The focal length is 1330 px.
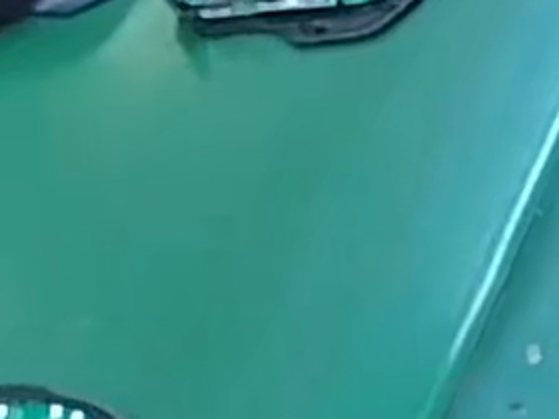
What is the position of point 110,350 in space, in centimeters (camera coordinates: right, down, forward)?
(-5.9, 4.9, 47.9)

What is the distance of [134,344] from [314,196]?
0.096 m

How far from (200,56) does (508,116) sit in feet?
0.466

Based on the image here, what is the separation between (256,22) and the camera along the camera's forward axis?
58.1cm

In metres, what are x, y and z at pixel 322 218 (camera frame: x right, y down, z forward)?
(0.017, 0.003, 0.520)

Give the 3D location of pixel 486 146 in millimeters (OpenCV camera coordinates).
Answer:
(83, -25, 527)

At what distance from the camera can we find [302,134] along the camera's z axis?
0.556 meters

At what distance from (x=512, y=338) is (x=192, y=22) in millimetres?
230

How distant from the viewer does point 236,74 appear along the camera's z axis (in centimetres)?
58.3

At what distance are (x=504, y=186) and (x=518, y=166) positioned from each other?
1.3cm

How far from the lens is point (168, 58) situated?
0.592 meters

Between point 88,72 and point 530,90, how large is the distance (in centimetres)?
19.2

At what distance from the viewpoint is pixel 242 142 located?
55.7 cm

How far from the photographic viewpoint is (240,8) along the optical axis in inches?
22.93

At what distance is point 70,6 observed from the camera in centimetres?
61.9

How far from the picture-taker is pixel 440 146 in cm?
53.4
